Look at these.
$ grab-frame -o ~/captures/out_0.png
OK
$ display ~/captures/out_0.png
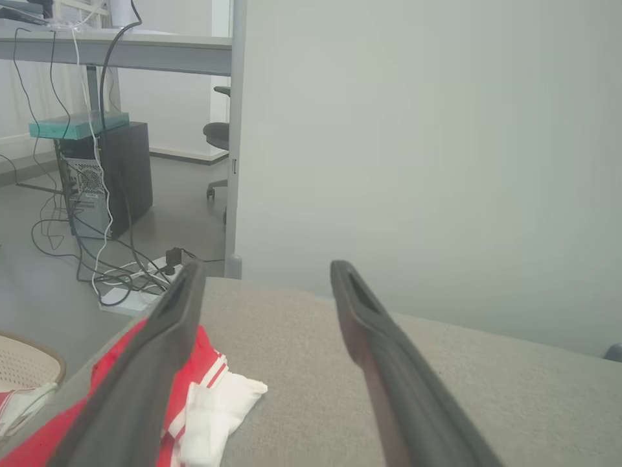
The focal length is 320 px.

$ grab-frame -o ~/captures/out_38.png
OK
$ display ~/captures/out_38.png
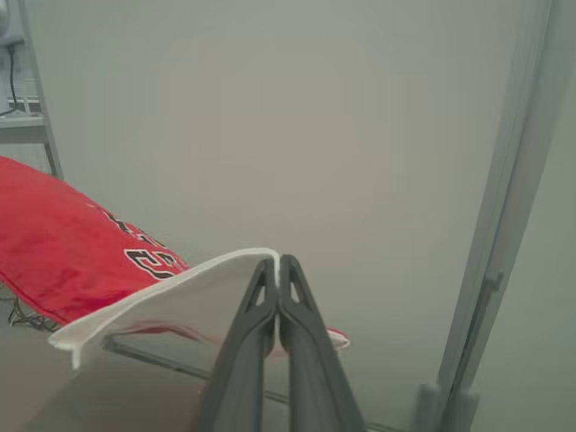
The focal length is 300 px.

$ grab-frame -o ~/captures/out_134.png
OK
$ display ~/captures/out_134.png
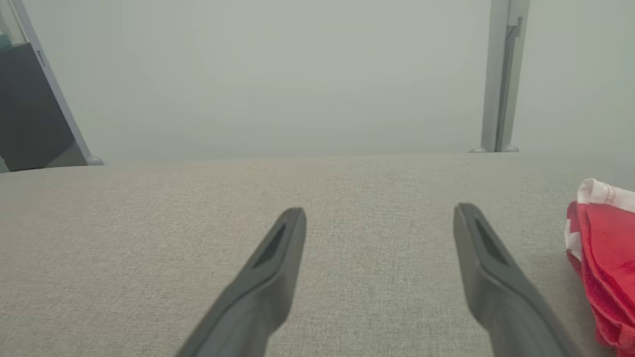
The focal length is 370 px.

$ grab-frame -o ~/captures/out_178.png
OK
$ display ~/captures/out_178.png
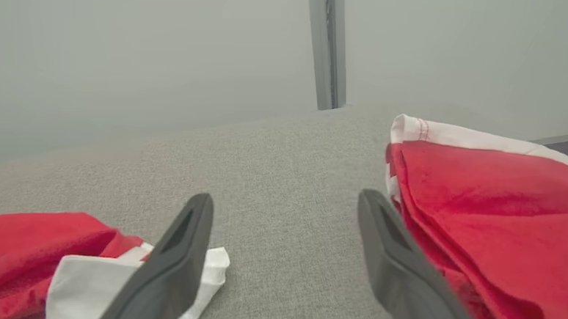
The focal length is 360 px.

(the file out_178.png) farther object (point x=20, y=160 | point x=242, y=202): Point x=20, y=160
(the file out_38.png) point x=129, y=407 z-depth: 40.9 centimetres
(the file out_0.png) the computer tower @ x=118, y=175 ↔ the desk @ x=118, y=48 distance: 71.2 centimetres
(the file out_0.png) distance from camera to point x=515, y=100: 63.5 centimetres
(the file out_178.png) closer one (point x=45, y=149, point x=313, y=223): Point x=313, y=223
